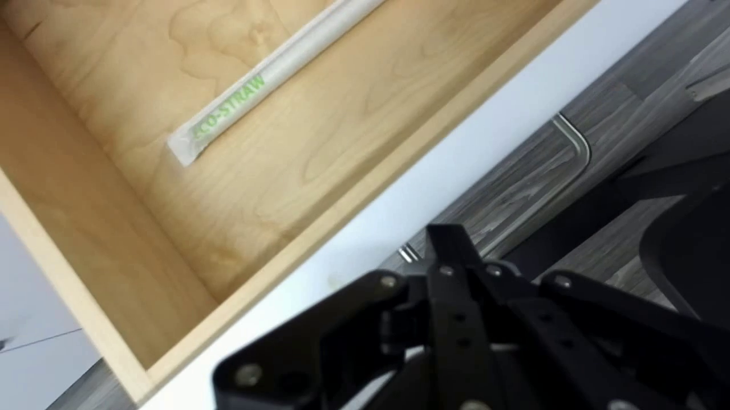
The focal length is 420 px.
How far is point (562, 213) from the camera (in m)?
0.933
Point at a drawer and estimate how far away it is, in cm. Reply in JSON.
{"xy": [163, 241], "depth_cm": 26.6}
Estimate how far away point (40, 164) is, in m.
0.223
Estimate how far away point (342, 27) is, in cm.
25.7
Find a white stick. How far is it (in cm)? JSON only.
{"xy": [300, 43], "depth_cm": 25.7}
